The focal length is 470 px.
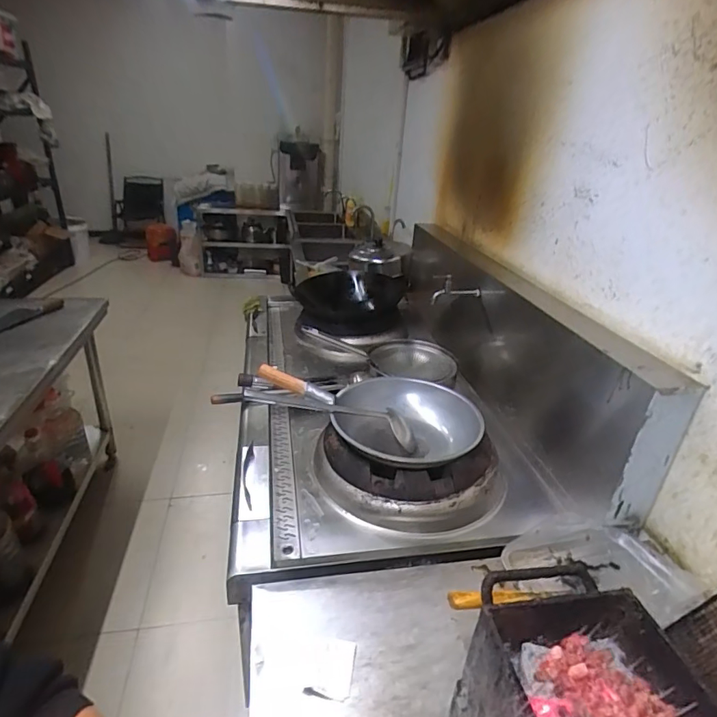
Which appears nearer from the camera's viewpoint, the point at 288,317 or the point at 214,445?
the point at 288,317

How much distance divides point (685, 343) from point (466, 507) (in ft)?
1.77

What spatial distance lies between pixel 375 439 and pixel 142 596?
1.25 meters

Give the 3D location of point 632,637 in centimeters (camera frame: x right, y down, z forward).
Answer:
(31.2, 31.8, 53.0)

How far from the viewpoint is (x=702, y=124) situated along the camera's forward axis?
0.78 meters

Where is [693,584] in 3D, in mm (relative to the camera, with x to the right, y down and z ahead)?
(581, 392, 809)

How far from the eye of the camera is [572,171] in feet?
3.68

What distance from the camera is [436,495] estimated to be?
1.01m

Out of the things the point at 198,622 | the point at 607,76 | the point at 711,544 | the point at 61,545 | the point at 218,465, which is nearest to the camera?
the point at 711,544

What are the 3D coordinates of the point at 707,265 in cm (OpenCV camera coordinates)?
(60.9, -16.2, 81.4)

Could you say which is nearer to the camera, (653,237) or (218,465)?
(653,237)

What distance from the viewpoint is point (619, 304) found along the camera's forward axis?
102.0cm

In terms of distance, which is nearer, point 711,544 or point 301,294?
point 711,544

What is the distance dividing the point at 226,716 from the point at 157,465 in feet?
4.12

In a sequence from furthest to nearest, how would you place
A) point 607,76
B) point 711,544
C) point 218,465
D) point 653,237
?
point 218,465 > point 607,76 > point 653,237 > point 711,544

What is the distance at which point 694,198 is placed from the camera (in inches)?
32.48

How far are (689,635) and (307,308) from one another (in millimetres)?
1733

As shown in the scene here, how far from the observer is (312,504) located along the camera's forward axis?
1.10m

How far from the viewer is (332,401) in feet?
3.81

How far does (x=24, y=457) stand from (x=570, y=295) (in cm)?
197.5

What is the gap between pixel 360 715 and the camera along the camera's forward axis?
0.64 metres

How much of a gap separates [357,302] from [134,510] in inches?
53.83

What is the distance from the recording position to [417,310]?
2.20 metres
